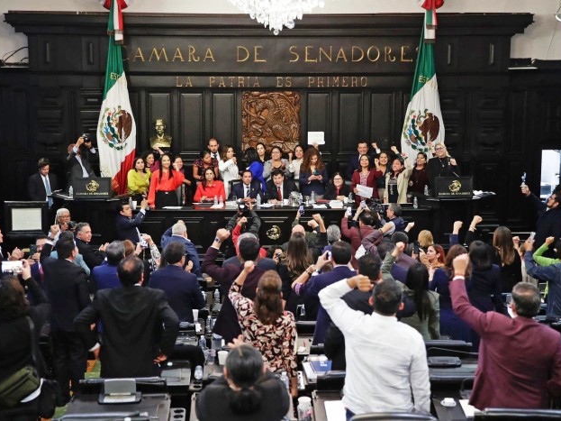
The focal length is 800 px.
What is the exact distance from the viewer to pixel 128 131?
13967mm

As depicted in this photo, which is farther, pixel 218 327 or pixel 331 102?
pixel 331 102

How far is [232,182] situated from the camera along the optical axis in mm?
13226

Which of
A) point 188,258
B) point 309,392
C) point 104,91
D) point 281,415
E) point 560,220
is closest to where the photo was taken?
point 281,415

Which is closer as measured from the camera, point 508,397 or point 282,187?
point 508,397

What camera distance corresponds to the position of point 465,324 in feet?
21.1

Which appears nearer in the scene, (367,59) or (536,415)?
(536,415)

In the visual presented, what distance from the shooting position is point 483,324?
4.48m

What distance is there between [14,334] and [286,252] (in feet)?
10.1

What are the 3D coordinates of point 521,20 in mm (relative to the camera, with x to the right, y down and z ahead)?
(4299, -3385, 14291)

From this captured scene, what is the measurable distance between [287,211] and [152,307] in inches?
279

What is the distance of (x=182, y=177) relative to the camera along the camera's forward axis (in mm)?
12632

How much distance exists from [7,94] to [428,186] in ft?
24.3

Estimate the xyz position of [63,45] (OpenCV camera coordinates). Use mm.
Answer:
(-3756, -2852, 13881)

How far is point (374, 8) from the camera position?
47.3 feet

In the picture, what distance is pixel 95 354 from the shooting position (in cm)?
569

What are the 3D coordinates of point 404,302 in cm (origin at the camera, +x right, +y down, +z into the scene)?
(86, 63, 554)

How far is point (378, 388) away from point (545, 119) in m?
11.6

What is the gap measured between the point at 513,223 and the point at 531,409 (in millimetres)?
11009

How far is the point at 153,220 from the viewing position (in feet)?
39.7

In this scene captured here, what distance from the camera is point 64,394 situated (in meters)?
6.77

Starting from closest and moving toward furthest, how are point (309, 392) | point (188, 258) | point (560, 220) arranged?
1. point (309, 392)
2. point (188, 258)
3. point (560, 220)

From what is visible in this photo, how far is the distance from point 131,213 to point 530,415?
24.1ft
